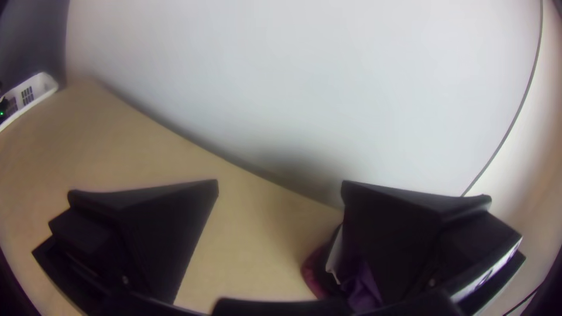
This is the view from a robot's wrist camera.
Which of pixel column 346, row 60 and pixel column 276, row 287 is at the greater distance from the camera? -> pixel column 346, row 60
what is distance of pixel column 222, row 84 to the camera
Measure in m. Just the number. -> 0.519
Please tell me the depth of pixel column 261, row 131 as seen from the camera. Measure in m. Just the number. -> 0.564
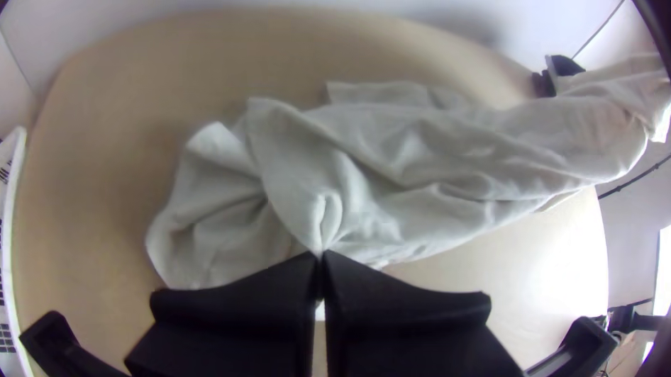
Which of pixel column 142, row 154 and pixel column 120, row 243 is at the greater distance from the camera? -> pixel column 142, row 154
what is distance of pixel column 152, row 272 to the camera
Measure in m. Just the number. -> 0.145
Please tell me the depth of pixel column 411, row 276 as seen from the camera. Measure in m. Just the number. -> 0.193
